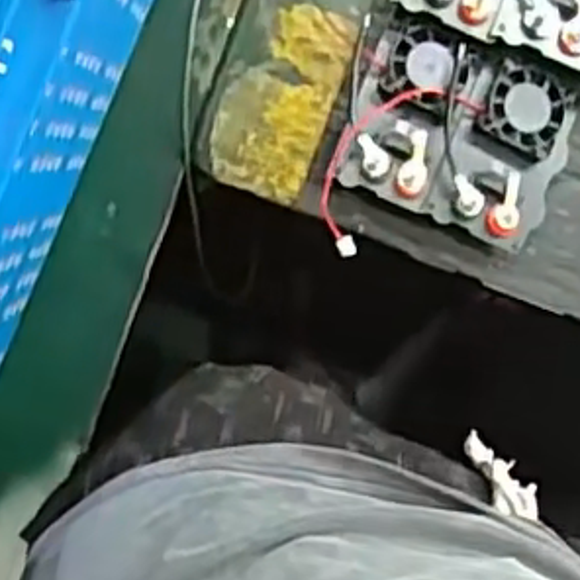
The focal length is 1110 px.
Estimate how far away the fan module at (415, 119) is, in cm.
54.2
